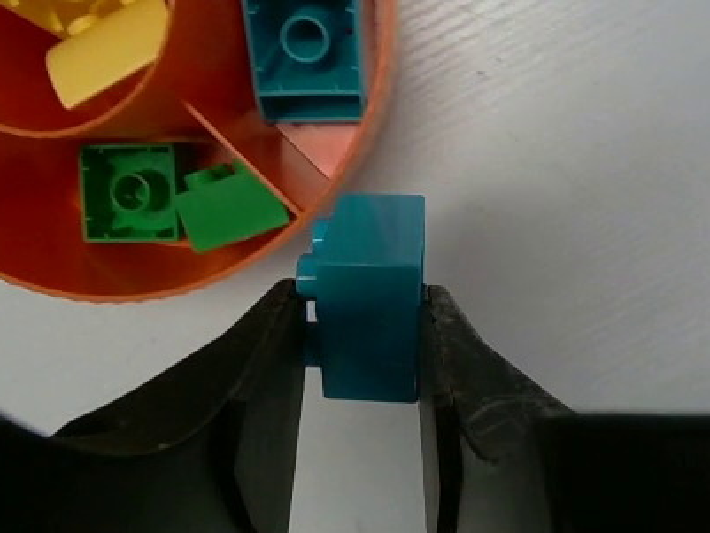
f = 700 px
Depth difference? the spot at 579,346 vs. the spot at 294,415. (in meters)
0.137
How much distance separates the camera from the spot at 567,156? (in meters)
0.256
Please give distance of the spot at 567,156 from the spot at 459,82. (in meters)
0.049
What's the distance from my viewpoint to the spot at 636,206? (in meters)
0.256
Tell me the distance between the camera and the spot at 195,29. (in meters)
0.158
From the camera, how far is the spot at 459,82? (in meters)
0.255
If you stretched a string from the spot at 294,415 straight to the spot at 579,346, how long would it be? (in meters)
0.168
